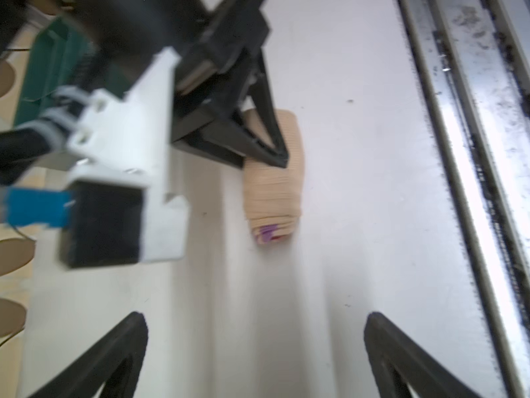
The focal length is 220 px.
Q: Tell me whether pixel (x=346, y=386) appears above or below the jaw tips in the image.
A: below
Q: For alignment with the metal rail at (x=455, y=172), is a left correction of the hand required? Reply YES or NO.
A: NO
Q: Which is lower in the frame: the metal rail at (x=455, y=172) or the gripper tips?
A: the gripper tips
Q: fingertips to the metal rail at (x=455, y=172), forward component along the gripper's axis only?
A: ~8.2 cm
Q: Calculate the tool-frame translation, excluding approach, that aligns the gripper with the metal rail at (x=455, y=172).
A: right by 13.9 cm and up by 3.4 cm
